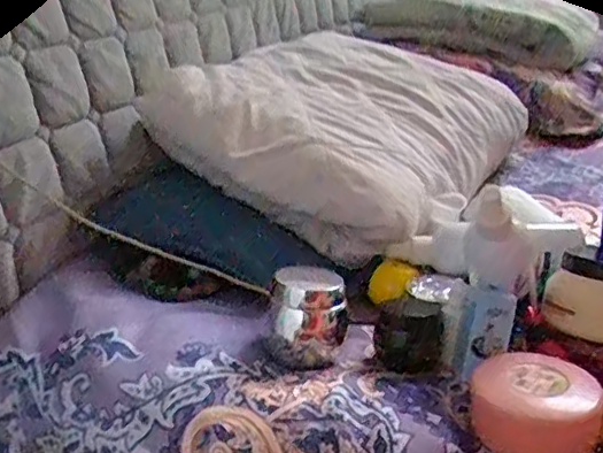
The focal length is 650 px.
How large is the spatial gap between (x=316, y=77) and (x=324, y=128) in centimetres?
14.6

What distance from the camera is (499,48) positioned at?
118.0 centimetres

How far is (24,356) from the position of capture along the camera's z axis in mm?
529

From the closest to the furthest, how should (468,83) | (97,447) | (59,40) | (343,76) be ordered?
1. (97,447)
2. (59,40)
3. (343,76)
4. (468,83)

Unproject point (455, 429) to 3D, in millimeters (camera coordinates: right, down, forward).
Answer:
(106, 140, 446)

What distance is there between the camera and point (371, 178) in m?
0.620

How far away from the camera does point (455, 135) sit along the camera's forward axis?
0.794 meters

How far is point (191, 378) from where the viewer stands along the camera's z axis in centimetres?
48.0

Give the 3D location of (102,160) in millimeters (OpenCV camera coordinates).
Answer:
(-206, -68, 668)

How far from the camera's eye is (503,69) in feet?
3.893

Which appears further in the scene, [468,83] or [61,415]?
[468,83]

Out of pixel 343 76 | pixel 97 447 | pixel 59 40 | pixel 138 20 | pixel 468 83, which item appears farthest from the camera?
pixel 468 83

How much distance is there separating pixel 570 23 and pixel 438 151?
842 mm

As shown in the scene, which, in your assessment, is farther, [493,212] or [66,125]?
[66,125]

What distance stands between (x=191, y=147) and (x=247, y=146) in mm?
70

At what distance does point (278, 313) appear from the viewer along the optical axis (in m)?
0.515

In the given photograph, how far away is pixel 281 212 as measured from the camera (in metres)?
0.653

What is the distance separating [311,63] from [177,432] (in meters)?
0.523

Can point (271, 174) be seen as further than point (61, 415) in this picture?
Yes

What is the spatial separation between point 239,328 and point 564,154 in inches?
26.19

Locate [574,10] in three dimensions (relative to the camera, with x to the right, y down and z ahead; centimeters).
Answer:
(57.8, -45.5, 136.5)

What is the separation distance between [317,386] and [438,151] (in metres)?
0.377

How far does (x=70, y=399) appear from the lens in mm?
492
